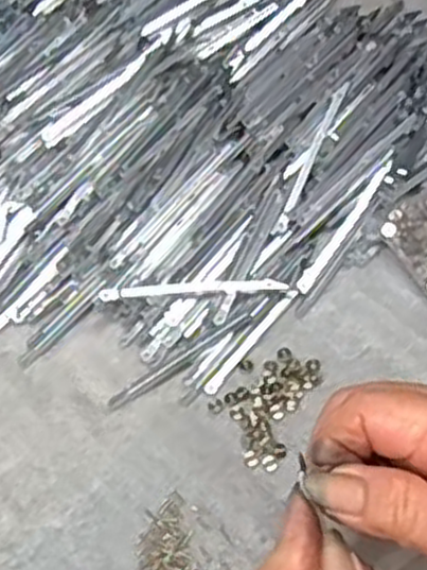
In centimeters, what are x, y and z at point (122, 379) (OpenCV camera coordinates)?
(-4.4, 4.6, 41.3)

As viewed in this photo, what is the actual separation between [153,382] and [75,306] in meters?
0.058

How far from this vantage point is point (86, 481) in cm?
39.1

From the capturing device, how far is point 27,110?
44.7 centimetres

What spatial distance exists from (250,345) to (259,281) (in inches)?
1.24

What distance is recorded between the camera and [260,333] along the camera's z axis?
0.419m

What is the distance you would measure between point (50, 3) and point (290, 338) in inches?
9.61

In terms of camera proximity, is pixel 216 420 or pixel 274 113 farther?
pixel 274 113

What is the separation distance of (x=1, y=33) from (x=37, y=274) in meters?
0.153

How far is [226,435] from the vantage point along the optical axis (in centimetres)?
39.3

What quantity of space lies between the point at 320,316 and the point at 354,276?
28mm

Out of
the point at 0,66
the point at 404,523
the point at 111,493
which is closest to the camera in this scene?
the point at 404,523

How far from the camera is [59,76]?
1.492 ft

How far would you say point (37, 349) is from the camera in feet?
1.396

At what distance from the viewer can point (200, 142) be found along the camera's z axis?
434mm

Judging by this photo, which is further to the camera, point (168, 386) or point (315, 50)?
point (315, 50)

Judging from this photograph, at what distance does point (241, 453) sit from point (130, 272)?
0.337 feet

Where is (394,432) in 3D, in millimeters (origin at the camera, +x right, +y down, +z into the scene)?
(58, 47, 268)

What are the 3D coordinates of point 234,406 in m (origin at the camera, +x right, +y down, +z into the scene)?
(0.010, 0.057, 0.399)

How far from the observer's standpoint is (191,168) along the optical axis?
42.9 cm

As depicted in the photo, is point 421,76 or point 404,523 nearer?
point 404,523

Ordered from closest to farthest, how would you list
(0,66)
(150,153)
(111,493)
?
(111,493) → (150,153) → (0,66)

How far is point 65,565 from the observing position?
1.221 ft
